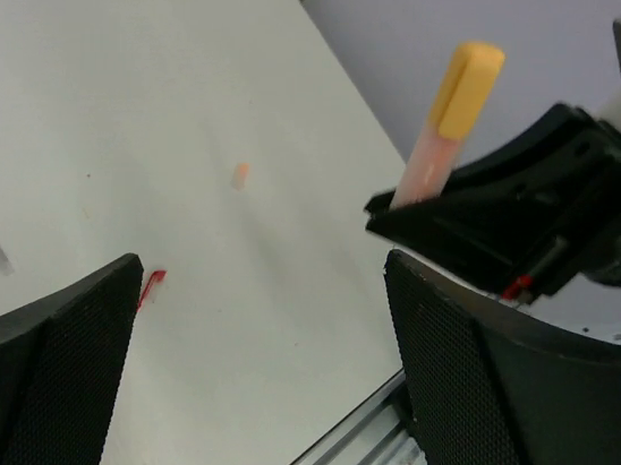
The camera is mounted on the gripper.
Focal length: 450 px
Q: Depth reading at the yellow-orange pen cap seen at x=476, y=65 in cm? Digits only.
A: 19.9
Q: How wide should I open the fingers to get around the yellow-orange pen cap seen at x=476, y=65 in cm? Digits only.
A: 2.1
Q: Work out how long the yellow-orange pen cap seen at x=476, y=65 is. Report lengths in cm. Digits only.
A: 4.6
